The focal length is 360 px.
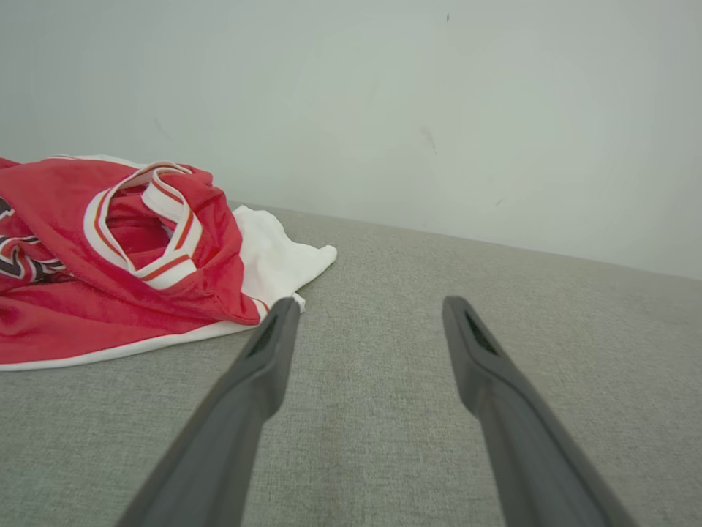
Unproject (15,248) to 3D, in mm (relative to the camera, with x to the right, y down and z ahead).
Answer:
(-185, -8, 195)

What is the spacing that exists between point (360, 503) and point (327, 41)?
522mm

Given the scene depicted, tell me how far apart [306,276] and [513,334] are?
6.27 inches

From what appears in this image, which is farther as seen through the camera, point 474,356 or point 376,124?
point 376,124

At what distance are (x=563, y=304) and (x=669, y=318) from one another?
0.380 ft

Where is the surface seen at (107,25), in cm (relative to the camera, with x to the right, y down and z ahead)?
(-32.5, -31.6, 46.0)

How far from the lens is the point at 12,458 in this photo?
0.482 feet

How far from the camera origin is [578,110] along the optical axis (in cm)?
54.4

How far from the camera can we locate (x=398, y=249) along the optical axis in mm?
343

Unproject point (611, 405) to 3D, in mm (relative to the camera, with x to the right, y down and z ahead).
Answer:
(163, 90, 217)

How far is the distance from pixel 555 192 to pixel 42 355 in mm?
704

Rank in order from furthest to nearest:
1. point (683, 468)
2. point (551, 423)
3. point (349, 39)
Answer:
1. point (349, 39)
2. point (683, 468)
3. point (551, 423)

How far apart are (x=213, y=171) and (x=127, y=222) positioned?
1.138ft

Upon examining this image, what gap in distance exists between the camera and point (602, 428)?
0.203 meters

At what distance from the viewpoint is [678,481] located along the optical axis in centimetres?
18.4

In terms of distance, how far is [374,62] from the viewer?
49.6cm

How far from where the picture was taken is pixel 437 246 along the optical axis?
1.187 feet

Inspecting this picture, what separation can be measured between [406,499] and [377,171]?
49.4 centimetres

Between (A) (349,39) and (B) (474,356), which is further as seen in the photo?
(A) (349,39)

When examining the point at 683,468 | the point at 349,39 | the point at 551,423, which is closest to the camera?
the point at 551,423

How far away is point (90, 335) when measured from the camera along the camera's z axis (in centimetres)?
19.2

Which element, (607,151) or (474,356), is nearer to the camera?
(474,356)

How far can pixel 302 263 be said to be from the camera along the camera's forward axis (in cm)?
28.4
